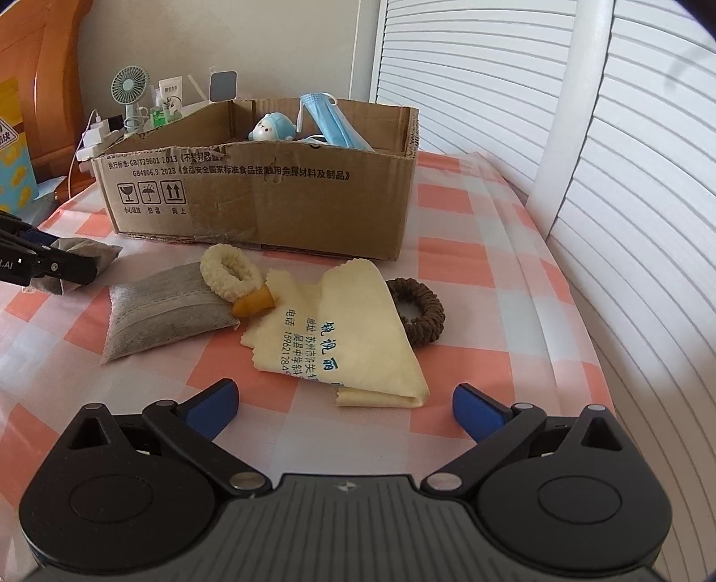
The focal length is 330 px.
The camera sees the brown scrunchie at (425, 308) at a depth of eighteen centimetres.
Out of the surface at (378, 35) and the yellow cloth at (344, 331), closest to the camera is the yellow cloth at (344, 331).
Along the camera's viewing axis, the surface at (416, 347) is eighteen centimetres out.
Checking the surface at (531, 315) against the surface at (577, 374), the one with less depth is the surface at (577, 374).
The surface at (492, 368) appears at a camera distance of seventeen centimetres.
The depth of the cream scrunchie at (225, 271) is eighteen centimetres.
